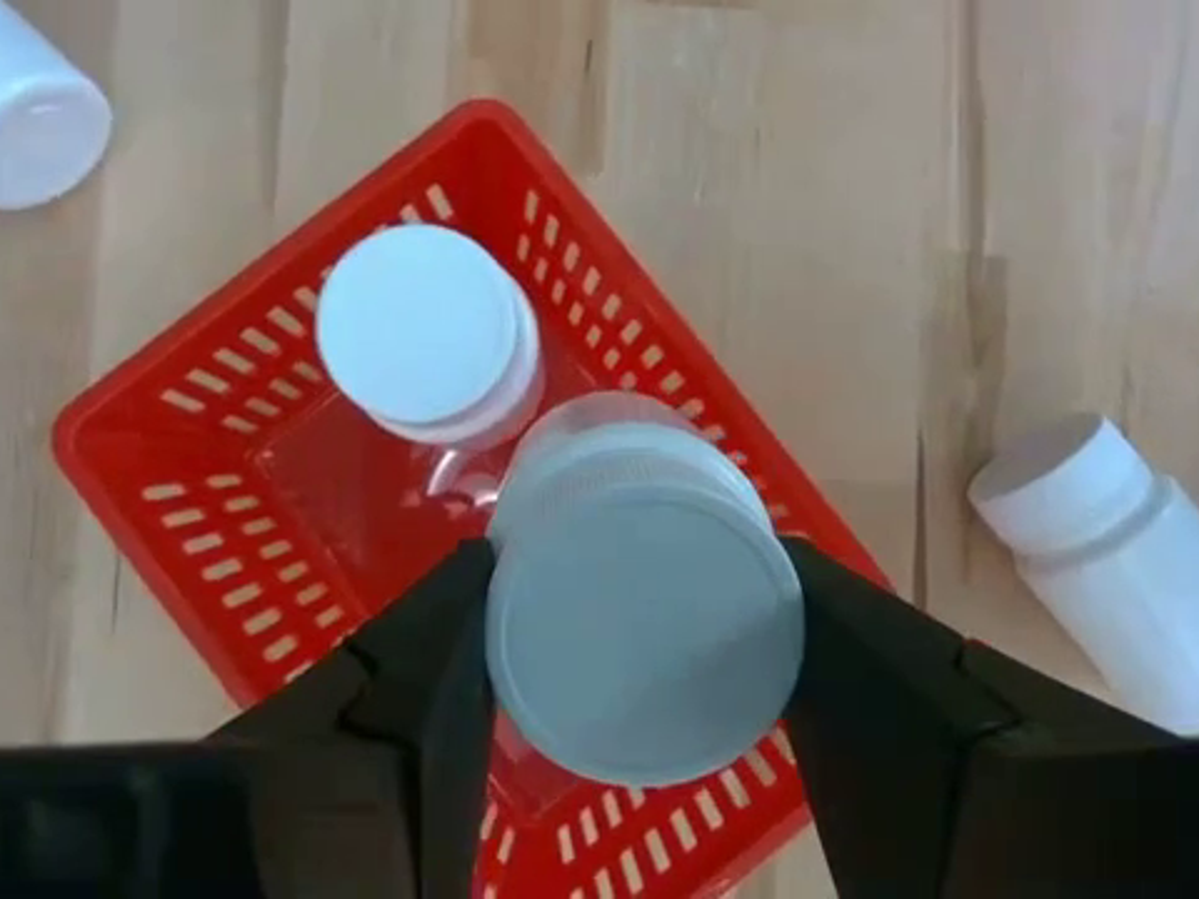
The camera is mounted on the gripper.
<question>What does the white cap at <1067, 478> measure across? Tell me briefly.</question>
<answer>Probably around 3.4cm.</answer>
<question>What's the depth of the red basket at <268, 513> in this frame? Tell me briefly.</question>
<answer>Close to 20.5cm.</answer>
